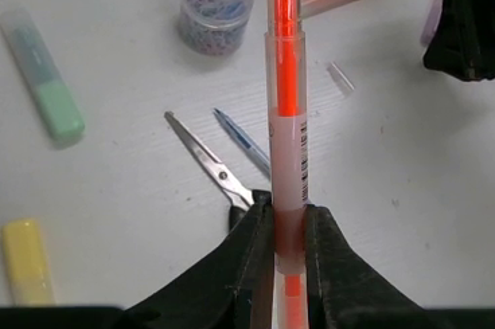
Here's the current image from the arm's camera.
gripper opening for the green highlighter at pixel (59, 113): 2.5 cm
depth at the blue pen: 44.0 cm
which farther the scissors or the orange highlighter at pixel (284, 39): The scissors
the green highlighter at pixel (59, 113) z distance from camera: 39.5 cm
